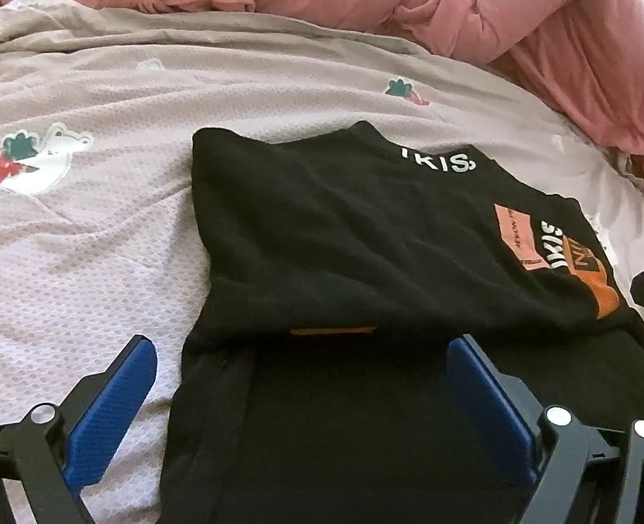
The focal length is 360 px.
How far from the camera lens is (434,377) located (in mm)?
165

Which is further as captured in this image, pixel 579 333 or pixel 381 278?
pixel 579 333

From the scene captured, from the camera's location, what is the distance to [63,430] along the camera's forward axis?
0.060 meters

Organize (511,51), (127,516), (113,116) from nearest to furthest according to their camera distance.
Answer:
(127,516), (113,116), (511,51)

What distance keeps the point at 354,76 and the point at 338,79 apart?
27 millimetres

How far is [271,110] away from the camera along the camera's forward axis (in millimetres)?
306

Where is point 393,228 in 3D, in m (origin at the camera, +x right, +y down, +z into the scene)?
(0.043, -0.020, 0.211)

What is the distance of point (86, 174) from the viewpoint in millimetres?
205

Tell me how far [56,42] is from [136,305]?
42.1cm

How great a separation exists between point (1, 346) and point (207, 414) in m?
0.111

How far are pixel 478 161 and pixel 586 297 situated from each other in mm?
179

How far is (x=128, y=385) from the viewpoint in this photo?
0.290 feet

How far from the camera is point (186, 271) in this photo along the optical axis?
7.17 inches

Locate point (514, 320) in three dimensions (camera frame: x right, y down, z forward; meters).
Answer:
(0.110, 0.034, 0.182)

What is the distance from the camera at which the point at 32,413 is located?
5.9 centimetres

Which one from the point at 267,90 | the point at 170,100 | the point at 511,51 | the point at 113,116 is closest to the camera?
the point at 113,116

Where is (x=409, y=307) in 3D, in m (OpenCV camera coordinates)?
(0.041, 0.022, 0.166)

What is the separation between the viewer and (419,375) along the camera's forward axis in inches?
6.45

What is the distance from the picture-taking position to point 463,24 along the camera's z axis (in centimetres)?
42.6

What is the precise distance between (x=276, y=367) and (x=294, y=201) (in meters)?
0.095

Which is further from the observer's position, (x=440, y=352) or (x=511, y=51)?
(x=511, y=51)

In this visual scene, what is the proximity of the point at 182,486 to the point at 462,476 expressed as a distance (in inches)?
4.55

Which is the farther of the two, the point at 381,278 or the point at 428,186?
the point at 428,186
